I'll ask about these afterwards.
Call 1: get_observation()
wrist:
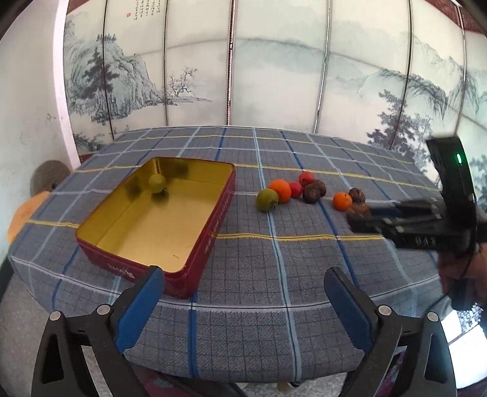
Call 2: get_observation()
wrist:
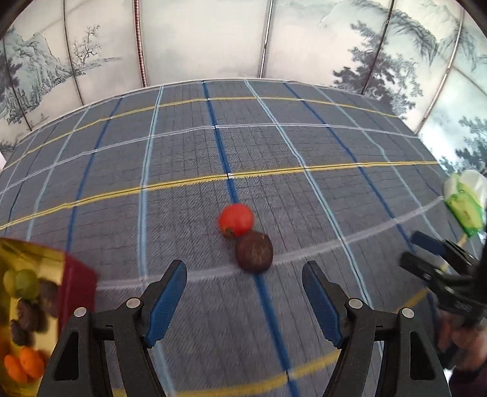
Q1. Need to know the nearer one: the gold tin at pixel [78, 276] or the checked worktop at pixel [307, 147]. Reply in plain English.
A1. In the depth comparison of the gold tin at pixel [78, 276] and the checked worktop at pixel [307, 147], the closer one is the gold tin.

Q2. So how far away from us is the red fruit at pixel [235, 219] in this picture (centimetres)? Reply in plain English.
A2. The red fruit at pixel [235, 219] has a depth from the camera of 17.3 centimetres.

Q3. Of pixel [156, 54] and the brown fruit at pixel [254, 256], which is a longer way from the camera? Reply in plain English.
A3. As for pixel [156, 54] and the brown fruit at pixel [254, 256], the farther away is pixel [156, 54].

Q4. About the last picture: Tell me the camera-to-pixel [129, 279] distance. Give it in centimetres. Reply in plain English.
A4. The range from the camera to pixel [129, 279] is 15.2 centimetres.

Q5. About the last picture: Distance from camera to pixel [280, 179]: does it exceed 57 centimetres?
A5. no

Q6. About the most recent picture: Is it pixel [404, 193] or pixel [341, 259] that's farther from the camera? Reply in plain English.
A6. Comparing pixel [341, 259] and pixel [404, 193], the more distant object is pixel [404, 193].

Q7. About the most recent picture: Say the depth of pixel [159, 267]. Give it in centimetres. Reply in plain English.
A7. Relative to the camera, pixel [159, 267] sits at a depth of 16.3 centimetres.

